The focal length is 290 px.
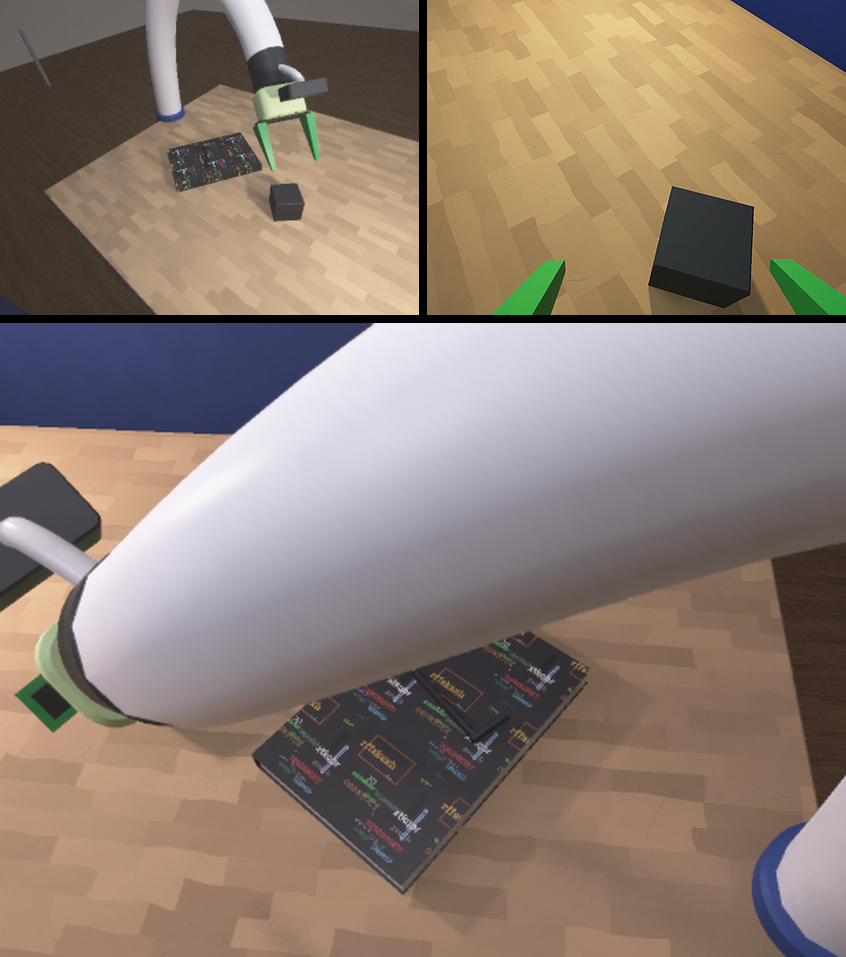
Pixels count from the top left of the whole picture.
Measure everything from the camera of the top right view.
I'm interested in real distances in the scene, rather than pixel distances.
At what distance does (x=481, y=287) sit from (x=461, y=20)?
34.1 cm

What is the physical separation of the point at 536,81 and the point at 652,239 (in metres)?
0.21

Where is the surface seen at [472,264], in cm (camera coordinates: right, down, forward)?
(-11.3, 7.3, 19.6)

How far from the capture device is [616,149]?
25.5cm

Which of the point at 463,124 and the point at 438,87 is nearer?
the point at 463,124

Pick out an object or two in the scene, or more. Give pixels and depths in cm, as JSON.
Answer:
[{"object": "cube", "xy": [704, 248], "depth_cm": 15.5}]

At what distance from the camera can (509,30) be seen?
1.175 feet

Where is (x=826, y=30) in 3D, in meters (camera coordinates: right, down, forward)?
(0.341, -0.227, 0.512)

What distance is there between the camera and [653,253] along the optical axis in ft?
0.67

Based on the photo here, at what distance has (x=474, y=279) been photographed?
0.19 meters

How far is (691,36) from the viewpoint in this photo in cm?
35.9

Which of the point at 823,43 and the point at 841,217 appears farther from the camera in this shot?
the point at 823,43

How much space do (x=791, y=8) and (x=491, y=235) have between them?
628 millimetres

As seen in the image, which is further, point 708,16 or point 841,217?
point 708,16

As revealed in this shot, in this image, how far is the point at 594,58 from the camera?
32.9cm

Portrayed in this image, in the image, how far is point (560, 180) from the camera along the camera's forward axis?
0.23 m

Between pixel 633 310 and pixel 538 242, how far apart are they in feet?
0.27

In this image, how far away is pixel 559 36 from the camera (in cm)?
35.2
